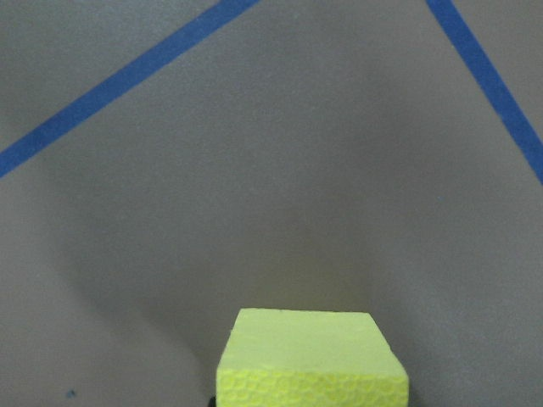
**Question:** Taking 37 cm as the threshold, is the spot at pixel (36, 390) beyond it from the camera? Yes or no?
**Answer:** no

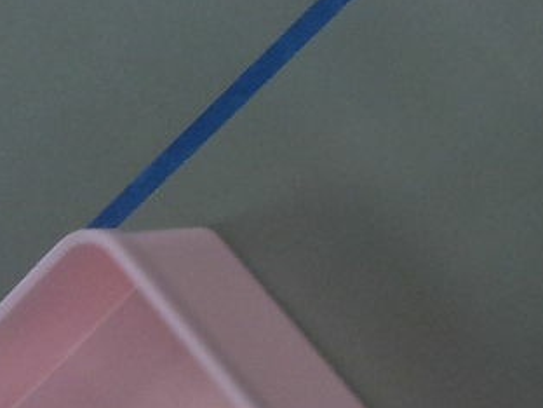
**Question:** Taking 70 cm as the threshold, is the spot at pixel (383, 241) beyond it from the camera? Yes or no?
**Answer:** no

